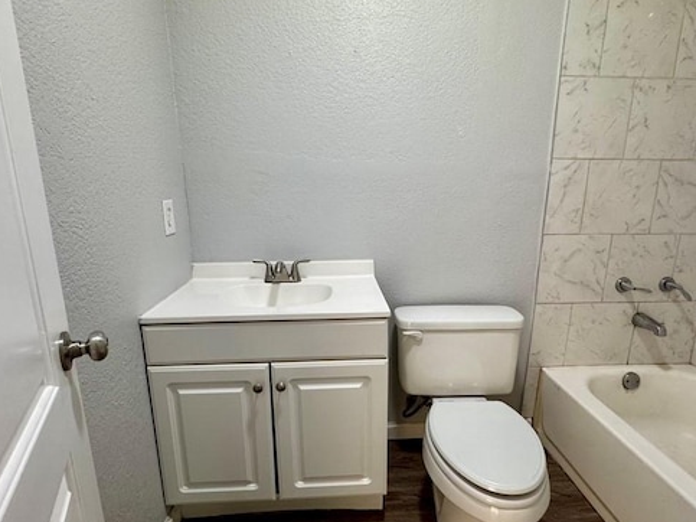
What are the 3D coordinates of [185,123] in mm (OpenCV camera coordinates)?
(-635, -537, 1467)

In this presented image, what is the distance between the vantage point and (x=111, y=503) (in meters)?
0.96

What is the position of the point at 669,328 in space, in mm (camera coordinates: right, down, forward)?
(1442, 300, 1656)

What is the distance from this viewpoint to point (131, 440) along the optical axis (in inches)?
42.0

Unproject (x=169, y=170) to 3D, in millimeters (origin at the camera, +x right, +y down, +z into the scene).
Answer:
(-648, -327, 1362)

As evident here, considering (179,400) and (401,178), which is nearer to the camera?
(179,400)

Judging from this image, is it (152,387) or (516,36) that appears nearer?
(152,387)

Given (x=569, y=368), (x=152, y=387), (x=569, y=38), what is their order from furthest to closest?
(x=569, y=368) → (x=569, y=38) → (x=152, y=387)

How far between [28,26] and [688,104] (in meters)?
2.10

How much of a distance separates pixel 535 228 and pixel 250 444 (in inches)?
55.4

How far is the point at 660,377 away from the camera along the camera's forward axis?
64.8 inches

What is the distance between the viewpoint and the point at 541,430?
1.73m

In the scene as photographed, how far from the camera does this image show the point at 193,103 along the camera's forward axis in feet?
4.78

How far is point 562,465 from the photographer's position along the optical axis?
1602 mm

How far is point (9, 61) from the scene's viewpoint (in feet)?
1.70

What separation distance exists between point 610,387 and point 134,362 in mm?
1899

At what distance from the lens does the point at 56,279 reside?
62 cm

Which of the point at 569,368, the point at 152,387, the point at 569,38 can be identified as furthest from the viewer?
the point at 569,368

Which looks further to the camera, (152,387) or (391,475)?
(391,475)

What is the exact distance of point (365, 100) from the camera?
1.48 m

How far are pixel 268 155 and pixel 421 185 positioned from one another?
637 millimetres

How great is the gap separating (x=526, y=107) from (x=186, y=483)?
1.89 metres

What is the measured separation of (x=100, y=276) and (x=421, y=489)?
140 cm
